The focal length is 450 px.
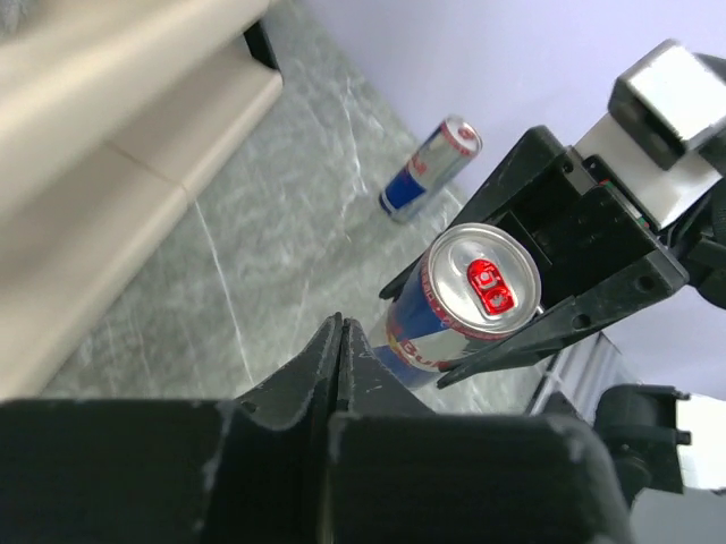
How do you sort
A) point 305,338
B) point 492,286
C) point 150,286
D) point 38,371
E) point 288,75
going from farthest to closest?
point 288,75, point 305,338, point 150,286, point 38,371, point 492,286

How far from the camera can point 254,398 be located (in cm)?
8.2

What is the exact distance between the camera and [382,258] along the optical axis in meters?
0.510

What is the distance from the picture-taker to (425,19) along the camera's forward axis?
24.71 inches

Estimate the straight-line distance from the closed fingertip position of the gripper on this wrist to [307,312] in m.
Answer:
0.274

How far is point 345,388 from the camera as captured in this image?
87mm

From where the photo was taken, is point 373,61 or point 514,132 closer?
point 514,132

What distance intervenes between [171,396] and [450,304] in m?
0.236

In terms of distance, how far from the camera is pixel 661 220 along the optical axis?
209 millimetres

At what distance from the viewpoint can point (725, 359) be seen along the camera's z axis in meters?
0.599

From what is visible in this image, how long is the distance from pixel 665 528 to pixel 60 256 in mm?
710

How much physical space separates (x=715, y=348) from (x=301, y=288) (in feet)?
1.887

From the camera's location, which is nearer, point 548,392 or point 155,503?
point 155,503

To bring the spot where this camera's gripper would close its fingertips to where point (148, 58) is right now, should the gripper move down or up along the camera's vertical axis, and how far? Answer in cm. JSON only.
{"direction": "up", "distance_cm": 10.1}

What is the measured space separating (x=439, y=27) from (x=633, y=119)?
513 millimetres

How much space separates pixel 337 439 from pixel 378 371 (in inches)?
2.54

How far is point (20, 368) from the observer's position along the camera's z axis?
26.0 centimetres

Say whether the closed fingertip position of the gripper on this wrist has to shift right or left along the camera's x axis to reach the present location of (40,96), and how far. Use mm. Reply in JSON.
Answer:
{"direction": "left", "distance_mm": 89}

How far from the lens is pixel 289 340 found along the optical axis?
0.394 m

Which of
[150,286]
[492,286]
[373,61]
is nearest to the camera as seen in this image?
[492,286]

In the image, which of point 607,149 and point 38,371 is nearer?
point 607,149

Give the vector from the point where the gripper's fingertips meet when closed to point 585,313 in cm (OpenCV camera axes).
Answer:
(11.5, 0.1, 6.4)

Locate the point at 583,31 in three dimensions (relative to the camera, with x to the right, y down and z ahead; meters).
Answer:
(0.267, -0.293, 0.527)

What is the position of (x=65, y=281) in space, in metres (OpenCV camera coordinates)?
(-0.200, 0.004, 0.296)

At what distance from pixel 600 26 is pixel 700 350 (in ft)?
1.485

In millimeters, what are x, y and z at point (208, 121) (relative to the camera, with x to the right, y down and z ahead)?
(-151, -151, 435)

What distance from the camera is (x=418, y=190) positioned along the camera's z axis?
1.673 feet
